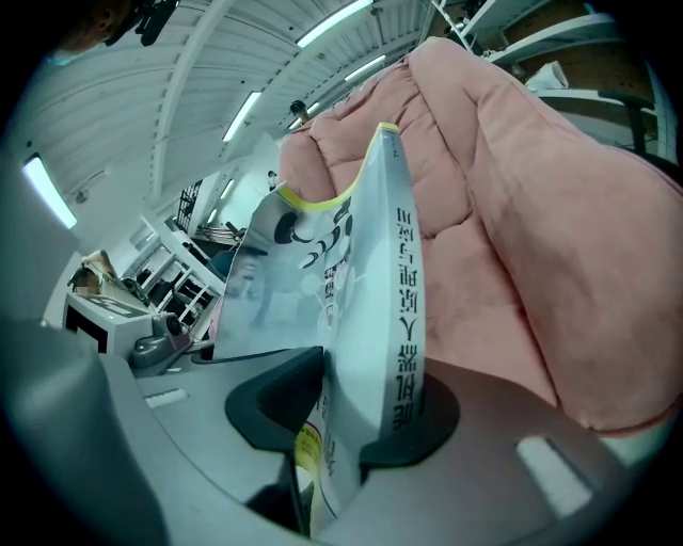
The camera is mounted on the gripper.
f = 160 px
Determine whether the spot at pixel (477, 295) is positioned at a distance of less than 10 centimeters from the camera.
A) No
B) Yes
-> A
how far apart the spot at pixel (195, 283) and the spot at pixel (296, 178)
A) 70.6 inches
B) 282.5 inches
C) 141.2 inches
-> C
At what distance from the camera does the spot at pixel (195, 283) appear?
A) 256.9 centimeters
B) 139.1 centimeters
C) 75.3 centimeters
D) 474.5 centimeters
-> A
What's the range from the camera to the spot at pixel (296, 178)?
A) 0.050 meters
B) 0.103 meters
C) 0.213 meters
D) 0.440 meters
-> D
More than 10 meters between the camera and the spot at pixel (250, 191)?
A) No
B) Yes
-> A
